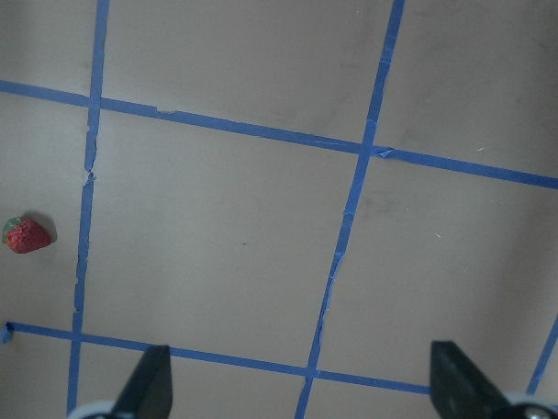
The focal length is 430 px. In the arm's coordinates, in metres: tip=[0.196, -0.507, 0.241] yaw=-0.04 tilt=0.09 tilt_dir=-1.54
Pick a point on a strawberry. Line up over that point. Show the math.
Strawberry: at (24, 235)
Going straight down, the gripper lands at: (279, 211)
Gap right in the picture: about -0.226 m
Gap up in the picture: about -0.011 m
Picture right, in the arm's axes = (cos(yaw), sin(yaw)) = (cos(-0.04), sin(-0.04)) = (0.999, -0.040)
Picture up, in the arm's axes = (-sin(yaw), cos(yaw)) = (0.040, 0.999)
Move = gap right * picture right + gap up * picture up = -0.226 * (0.999, -0.040) + (-0.011) * (0.040, 0.999) = (-0.226, -0.002) m
New position = tip + move = (0.196, -0.507) + (-0.226, -0.002) = (-0.030, -0.509) m
Length of the move = sqrt((-0.226)^2 + (-0.002)^2) = 0.226 m
Lined up before moving (within 0.02 m)? 0.226 >= 0.02, so no
